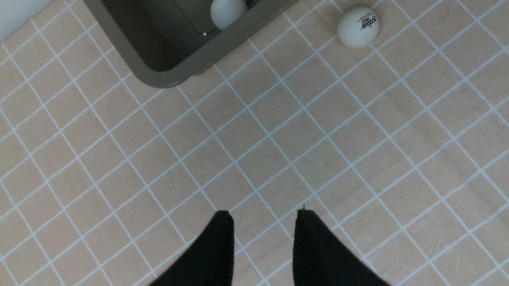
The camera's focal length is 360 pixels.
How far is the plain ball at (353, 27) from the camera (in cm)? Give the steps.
True size ≈ 3.8 cm
Opposite edges: (338, 27), (378, 27)
Size in the image = 378 − 338 = 40 px
Distance from the camera = focal length × true size / size in the image = 360 × 3.8 / 40 = 34.2 cm
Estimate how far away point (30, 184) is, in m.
0.426
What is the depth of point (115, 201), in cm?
40.8
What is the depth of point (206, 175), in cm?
39.5
